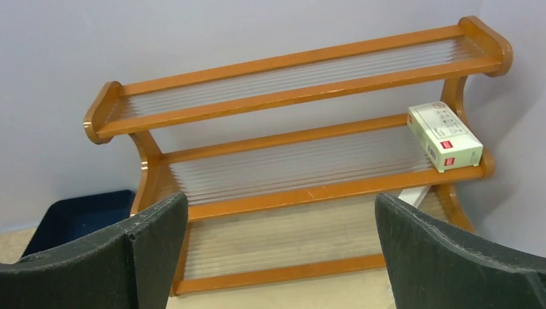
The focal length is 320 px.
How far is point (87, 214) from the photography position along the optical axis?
0.695 m

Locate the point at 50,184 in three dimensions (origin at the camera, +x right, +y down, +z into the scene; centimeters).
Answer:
(-43.9, 6.0, 63.4)

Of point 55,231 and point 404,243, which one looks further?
point 55,231

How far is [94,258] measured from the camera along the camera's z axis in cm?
7.8

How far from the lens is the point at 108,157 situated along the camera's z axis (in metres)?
0.596

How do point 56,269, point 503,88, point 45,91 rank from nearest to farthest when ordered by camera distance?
point 56,269 < point 503,88 < point 45,91

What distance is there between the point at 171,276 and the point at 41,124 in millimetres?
542

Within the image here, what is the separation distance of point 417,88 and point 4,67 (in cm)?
60.8

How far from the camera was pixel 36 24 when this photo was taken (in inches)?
16.90

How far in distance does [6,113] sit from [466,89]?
2.458ft

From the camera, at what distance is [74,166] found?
0.606 m

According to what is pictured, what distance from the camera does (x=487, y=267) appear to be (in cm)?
6.5

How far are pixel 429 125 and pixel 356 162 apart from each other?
0.130 meters

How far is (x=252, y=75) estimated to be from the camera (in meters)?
0.434

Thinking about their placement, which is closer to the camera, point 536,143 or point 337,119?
point 536,143

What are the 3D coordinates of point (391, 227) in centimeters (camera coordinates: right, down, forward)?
(4.8, 3.0, 12.6)

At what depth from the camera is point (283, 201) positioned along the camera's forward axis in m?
0.428

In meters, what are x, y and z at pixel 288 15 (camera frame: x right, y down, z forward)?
(0.022, -0.189, 0.438)

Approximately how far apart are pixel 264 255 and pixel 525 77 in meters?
0.459

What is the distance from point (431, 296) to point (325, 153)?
43.8cm

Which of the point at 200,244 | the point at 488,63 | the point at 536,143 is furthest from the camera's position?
the point at 200,244

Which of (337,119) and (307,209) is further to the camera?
(307,209)

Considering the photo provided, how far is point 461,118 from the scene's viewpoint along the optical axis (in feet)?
1.501
